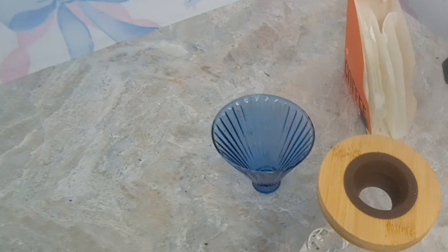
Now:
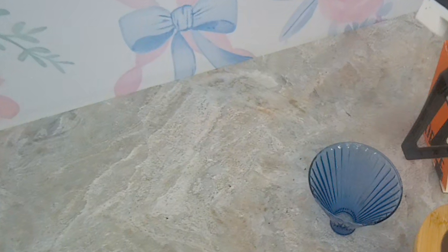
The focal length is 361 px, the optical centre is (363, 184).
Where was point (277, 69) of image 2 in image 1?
[187, 37]
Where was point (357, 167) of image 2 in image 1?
[268, 119]
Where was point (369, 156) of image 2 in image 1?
[279, 107]
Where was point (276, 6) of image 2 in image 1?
out of view
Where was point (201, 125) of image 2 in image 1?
[103, 102]
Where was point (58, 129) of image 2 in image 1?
out of view
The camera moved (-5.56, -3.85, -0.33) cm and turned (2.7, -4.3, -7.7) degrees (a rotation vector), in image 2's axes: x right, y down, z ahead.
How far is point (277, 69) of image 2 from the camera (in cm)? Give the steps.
Match in image 1: (187, 37)
Lens distortion: small, but non-square pixels can throw off triangulation
Depth by eye: about 54.8 cm
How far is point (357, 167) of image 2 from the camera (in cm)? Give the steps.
Match in image 1: (268, 119)
Lens distortion: small
With the camera's turn undone = (268, 119) rotated by (-2.7, 4.3, 7.7) degrees = (305, 127)
Disparity in x = 305 - 357 = -52 px
Pixels from centre = 305 - 363 = -58 px
Depth = (focal length * move right - pixels from centre * move ahead) / disparity = (361 * (-5.56) - (-58) * (-0.33)) / (-52) = (-2007.16 - 19.14) / (-52) = -2026.3 / (-52) = 39.0 cm
